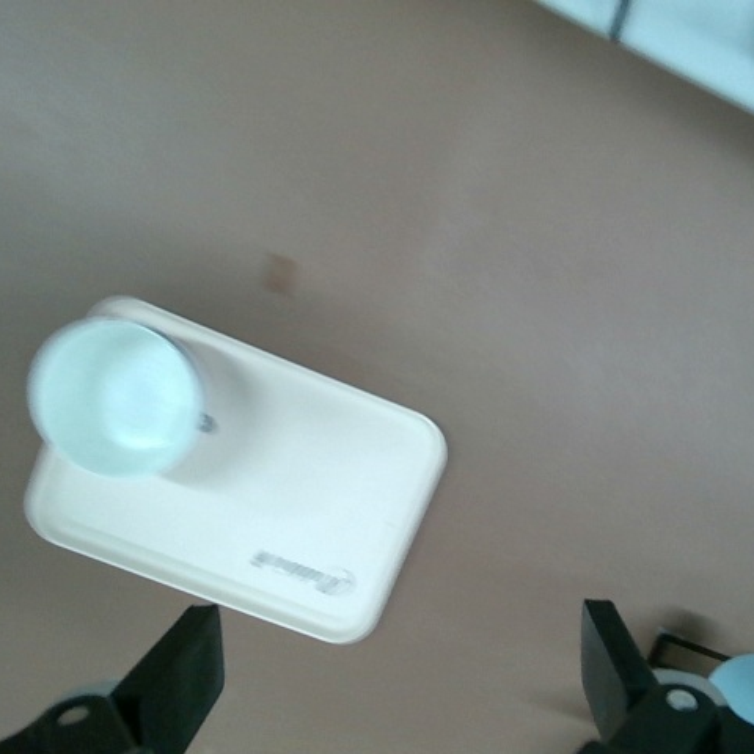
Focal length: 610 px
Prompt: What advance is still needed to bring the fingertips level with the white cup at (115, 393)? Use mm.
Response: approx. 329 mm

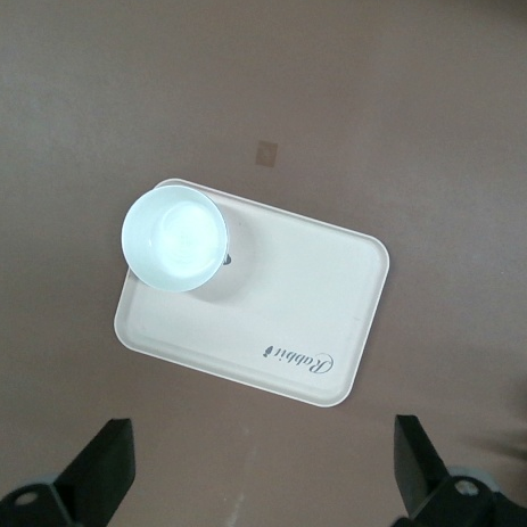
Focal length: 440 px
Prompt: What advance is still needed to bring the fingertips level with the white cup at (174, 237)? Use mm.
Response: approx. 374 mm

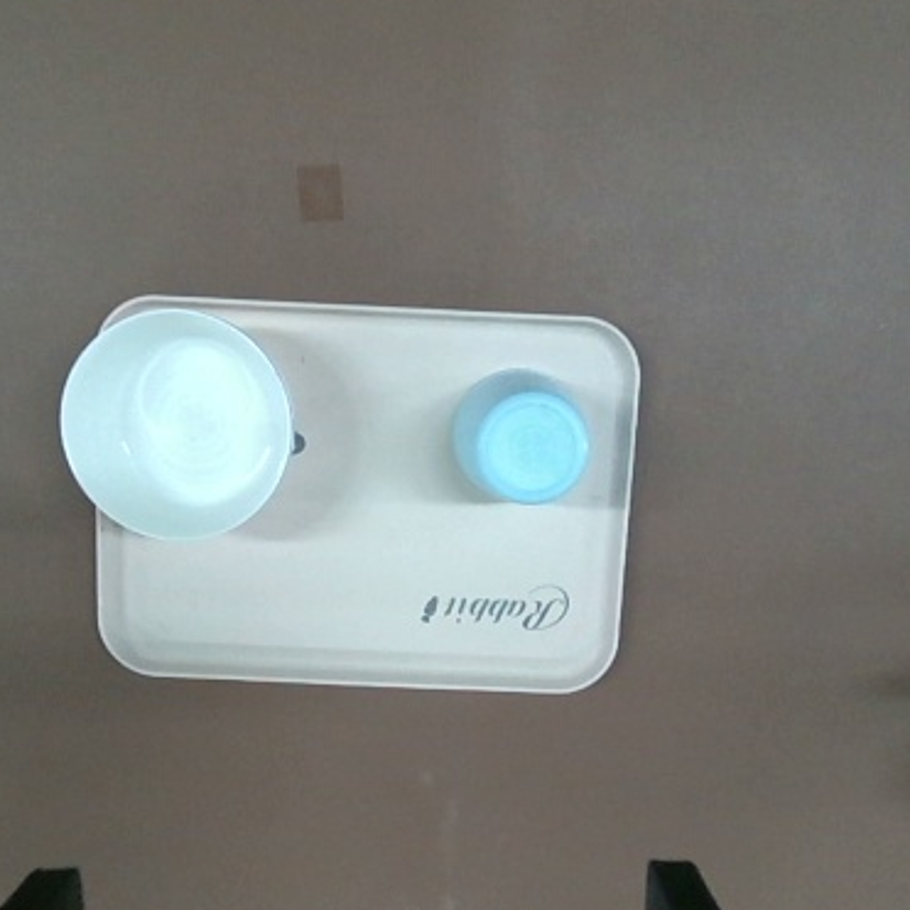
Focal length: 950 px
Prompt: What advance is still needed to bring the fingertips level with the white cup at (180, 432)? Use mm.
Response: approx. 375 mm

